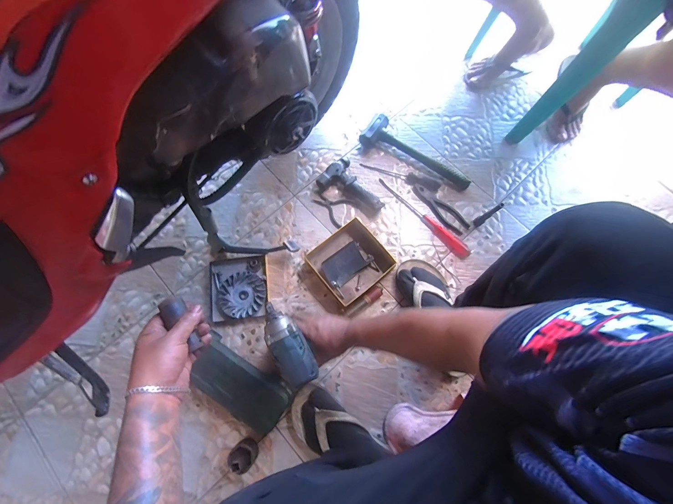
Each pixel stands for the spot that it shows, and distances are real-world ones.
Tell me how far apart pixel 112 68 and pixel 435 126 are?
2.652 ft

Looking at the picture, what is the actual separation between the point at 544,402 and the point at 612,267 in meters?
0.216

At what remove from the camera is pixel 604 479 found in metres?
0.162

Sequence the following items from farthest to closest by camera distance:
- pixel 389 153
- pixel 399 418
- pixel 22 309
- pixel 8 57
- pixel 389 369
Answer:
pixel 389 153
pixel 389 369
pixel 399 418
pixel 22 309
pixel 8 57

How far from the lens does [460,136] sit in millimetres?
912

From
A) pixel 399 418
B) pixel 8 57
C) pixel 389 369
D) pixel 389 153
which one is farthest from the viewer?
pixel 389 153

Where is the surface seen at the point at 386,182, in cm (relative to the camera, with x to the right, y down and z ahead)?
(14.4, -19.9, 85.2)

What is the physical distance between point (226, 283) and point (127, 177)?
337 millimetres

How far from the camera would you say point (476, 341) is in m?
0.342

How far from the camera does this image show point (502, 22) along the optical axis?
0.852m

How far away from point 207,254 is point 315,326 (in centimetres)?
39.2

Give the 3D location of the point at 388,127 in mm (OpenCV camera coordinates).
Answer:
(153, -370, 884)

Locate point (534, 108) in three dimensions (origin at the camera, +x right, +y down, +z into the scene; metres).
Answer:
(0.563, -0.406, 0.847)

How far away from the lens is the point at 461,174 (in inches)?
34.22

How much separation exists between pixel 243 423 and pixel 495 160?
3.188ft

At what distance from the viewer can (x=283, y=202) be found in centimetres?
83.2

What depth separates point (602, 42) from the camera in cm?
66.8

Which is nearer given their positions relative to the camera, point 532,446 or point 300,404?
point 532,446

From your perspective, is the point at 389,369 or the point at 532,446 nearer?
the point at 532,446

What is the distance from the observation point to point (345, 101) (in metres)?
1.259

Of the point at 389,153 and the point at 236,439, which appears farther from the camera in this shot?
the point at 389,153

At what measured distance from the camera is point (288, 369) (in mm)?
492

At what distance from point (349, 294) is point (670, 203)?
96.3 cm
